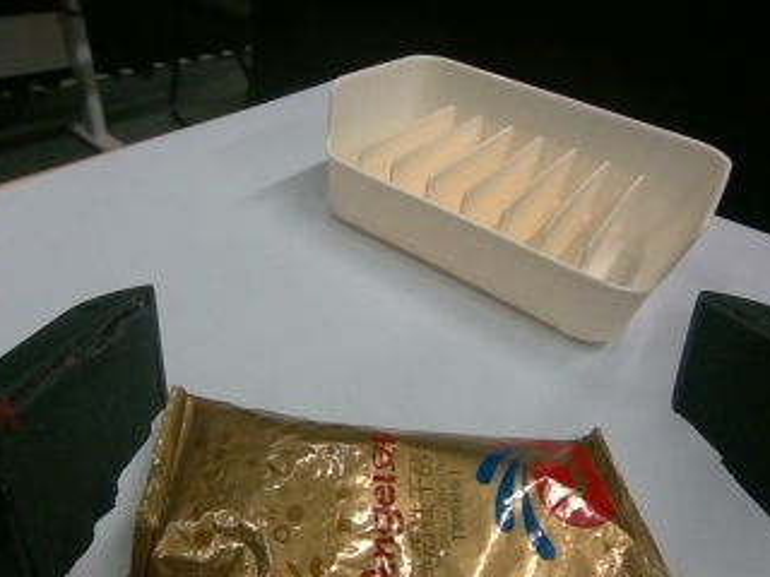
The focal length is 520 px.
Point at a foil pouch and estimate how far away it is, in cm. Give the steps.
Position in the image: (282, 496)
Edges: (147, 482), (622, 482)
Span in the image = 622 - 147 = 475 px
Real span ≈ 18.6 cm
Depth = focal length · real span / span in the image = 520 · 18.6 / 475 = 20.4 cm
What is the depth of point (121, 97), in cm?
206.1
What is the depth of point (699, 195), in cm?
32.0
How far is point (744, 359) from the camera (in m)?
0.074
